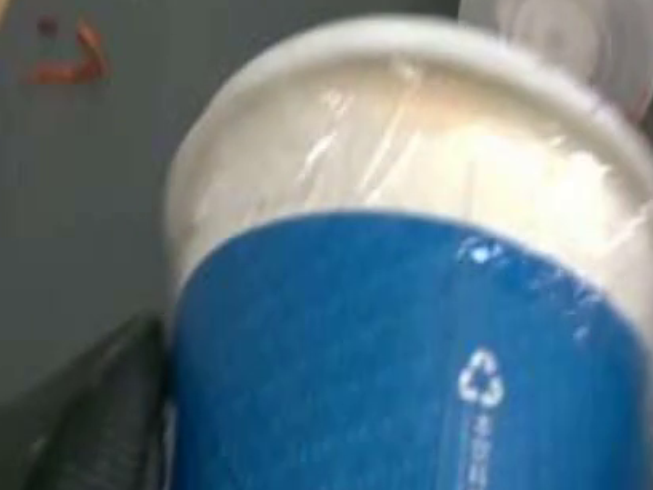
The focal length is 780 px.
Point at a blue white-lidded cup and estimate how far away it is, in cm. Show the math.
Position in the image: (431, 252)
Edges: (177, 411), (650, 460)
Apparent size = √((650 − 177)² + (460 − 411)²) = 476 px
Real size ≈ 6.7 cm
Distance from the camera = focal length × real size ÷ apparent size = 780 × 6.7 ÷ 476 = 11.0 cm
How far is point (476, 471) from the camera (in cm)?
9.3
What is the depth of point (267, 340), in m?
0.101
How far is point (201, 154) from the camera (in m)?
0.117
